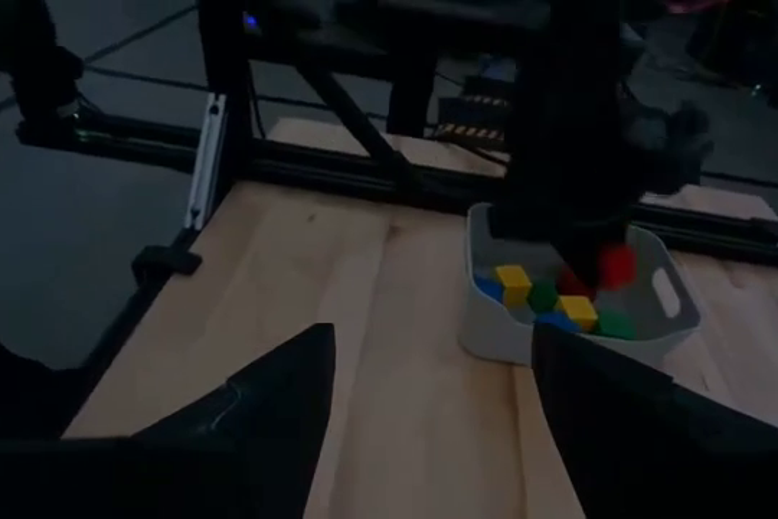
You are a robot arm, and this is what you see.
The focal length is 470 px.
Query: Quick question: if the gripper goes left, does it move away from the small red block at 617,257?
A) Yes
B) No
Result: A)
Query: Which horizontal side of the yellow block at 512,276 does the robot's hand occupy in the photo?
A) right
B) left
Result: B)
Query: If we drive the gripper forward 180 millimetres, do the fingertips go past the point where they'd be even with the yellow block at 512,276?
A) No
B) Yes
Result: A)
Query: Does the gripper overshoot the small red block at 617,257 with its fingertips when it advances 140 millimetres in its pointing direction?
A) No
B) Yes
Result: A)
